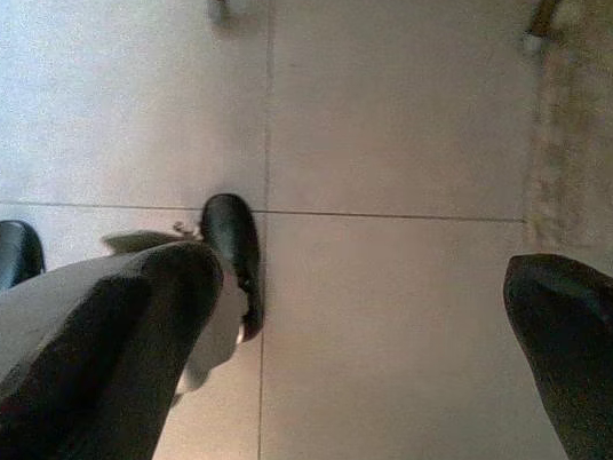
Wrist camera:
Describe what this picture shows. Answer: A downward view of a light tiled floor shows a person's black shoes and light trousers, with two dark gripper fingers at the edges.
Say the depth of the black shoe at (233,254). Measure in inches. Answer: 23.4 inches
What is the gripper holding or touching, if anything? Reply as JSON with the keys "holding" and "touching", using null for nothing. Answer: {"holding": null, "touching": null}
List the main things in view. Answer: tiled floor, black shoes, person's legs, gripper fingers, furniture legs
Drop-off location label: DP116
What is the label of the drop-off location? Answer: DP116
